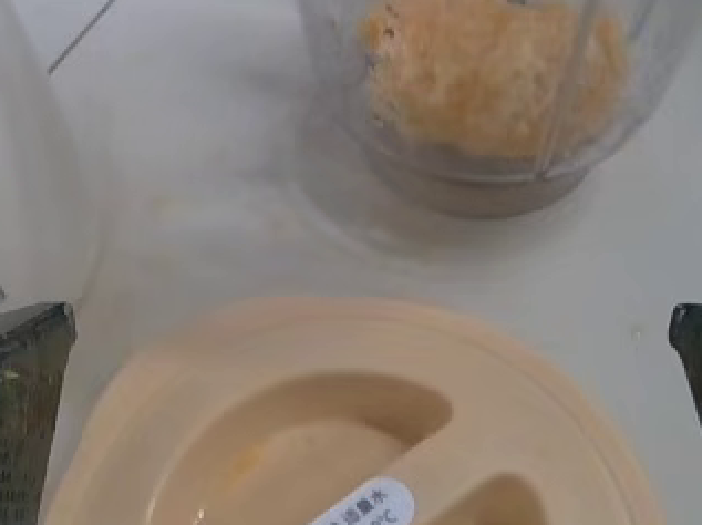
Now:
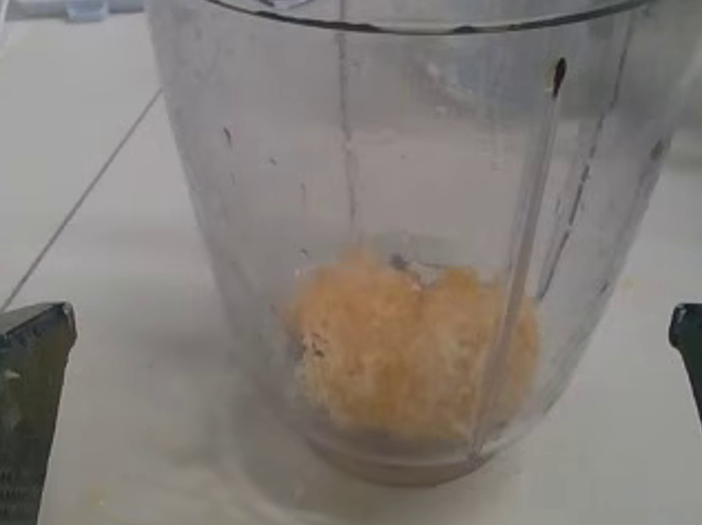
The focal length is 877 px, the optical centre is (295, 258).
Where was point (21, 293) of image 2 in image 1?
[99, 21]
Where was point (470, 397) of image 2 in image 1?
[545, 103]
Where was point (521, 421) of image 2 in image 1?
[598, 151]
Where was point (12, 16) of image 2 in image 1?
out of view
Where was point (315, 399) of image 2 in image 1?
[383, 104]
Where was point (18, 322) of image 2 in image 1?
on the gripper
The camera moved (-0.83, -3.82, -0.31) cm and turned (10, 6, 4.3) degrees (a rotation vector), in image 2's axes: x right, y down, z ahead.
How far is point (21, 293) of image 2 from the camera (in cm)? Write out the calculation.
Match in image 1: (99, 21)
Lens distortion: small
Without the rotation = (99, 21) rotated by (-10, -6, -4.3) degrees = (-4, 193)
Parallax in y = 193 − 293 = -100 px
Pixels from centre = 193 − 258 = -65 px
Depth = (focal length × move down − pixels from centre × move ahead) ÷ parallax = (877 × (-3.82) − (-65) × (-0.31)) ÷ (-100) = (-3350.14 − 20.15) ÷ (-100) = -3370.29 ÷ (-100) = 33.7 cm
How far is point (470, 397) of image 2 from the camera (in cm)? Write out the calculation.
Match in image 1: (545, 103)
Lens distortion: small
Without the rotation = (545, 103) rotated by (-10, -6, -4.3) degrees = (439, 245)
Parallax in y = 245 − 397 = -152 px
Pixels from centre = 245 − 258 = -13 px
Depth = (focal length × move down − pixels from centre × move ahead) ÷ parallax = (877 × (-3.82) − (-13) × (-0.31)) ÷ (-152) = (-3350.14 − 4.03) ÷ (-152) = -3354.17 ÷ (-152) = 22.1 cm
